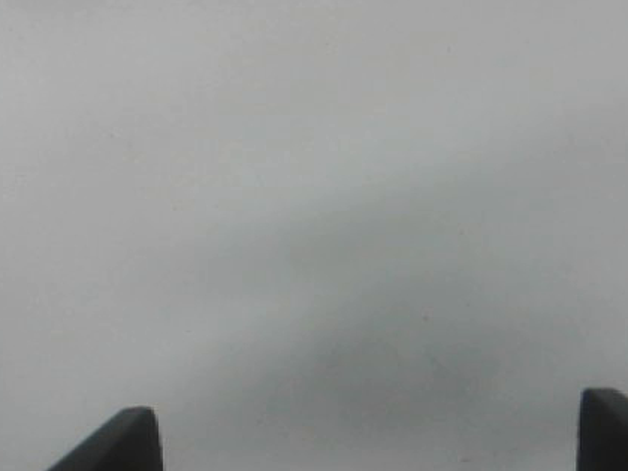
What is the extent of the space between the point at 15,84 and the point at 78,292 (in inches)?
2.64

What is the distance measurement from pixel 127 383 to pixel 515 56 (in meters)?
0.172

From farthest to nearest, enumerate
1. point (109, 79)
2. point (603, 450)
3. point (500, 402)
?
point (500, 402)
point (109, 79)
point (603, 450)

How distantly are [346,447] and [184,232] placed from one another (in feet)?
0.322

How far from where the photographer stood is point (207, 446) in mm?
265

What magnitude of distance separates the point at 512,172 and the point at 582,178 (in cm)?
2.7

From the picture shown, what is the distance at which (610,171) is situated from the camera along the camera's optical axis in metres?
0.267

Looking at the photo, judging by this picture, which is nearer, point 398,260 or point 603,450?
point 603,450

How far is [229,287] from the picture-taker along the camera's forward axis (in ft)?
0.838

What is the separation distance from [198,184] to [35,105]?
2.11 inches

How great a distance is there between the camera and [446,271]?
0.265 meters

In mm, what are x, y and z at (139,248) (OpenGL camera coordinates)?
(-57, -4, -249)

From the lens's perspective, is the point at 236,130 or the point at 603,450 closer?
the point at 603,450

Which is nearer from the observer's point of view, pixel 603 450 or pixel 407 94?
pixel 603 450

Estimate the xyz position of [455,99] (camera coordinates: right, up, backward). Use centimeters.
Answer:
(4.8, 4.7, -25.5)

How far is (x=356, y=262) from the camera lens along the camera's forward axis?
0.852 feet

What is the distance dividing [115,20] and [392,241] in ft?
0.372

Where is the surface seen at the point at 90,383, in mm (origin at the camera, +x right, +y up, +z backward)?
(-74, -50, -255)

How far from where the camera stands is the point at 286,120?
248 millimetres

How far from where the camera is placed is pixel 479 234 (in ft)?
0.867

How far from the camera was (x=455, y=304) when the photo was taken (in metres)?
0.268

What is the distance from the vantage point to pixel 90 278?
0.818 feet

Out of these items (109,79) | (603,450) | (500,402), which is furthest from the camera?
(500,402)
